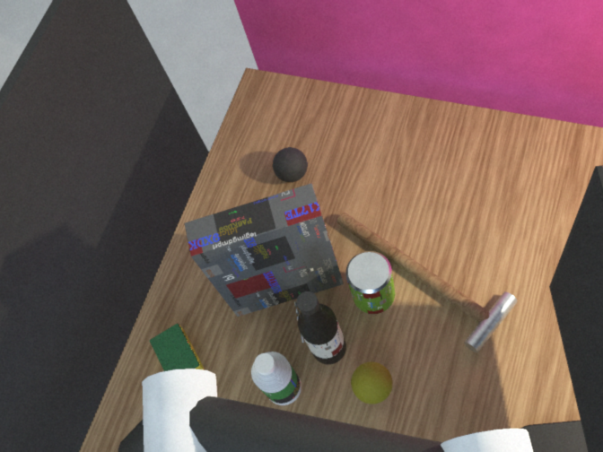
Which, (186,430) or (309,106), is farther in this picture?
(309,106)

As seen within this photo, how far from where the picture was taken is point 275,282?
1.189m

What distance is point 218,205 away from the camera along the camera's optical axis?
54.42 inches

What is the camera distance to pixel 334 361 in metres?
1.200

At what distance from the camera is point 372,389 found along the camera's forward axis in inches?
43.97

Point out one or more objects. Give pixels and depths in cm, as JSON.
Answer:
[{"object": "sponge", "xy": [175, 350], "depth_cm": 123.1}, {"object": "bottle", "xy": [320, 329], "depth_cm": 107.0}, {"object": "can", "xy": [371, 282], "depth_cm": 114.3}, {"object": "hammer", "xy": [437, 284], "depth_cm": 121.2}]

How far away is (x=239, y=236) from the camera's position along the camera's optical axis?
3.390 ft

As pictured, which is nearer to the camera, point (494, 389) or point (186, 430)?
point (186, 430)

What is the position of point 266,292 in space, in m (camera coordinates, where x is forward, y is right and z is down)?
(1.215, -0.059, 0.113)

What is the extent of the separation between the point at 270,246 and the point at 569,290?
42.3cm

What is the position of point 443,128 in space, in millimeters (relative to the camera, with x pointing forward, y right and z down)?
(1372, 272, -186)

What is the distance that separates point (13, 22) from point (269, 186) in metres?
1.689

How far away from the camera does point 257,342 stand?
1248 mm

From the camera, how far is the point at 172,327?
4.101 ft

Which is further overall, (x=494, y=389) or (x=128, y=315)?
(x=128, y=315)

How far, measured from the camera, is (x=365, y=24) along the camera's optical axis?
4.454 feet

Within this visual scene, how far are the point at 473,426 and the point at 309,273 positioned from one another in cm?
35.4

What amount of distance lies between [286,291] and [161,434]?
0.525 meters
